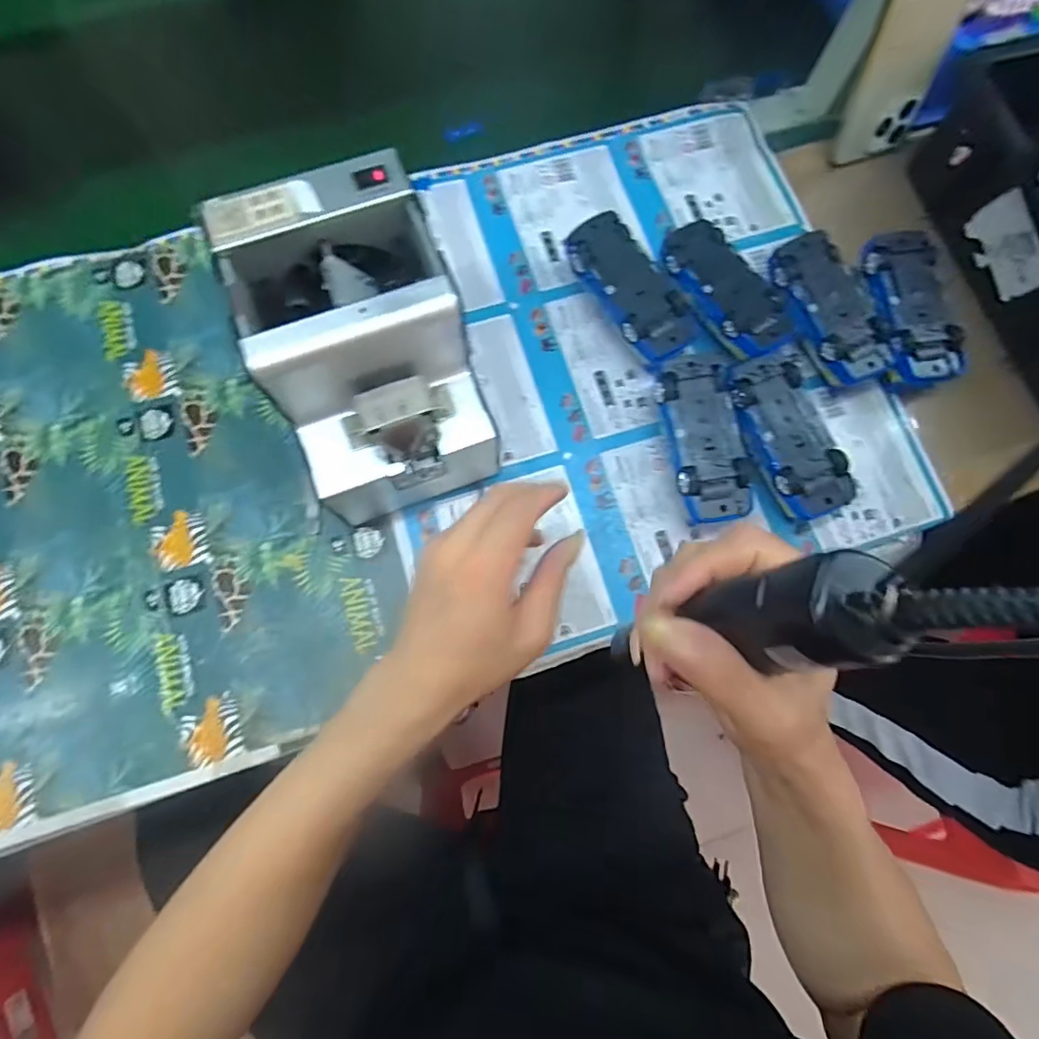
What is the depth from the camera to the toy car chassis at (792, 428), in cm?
41.8
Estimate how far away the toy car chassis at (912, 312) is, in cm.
44.7
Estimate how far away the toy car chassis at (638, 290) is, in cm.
44.5
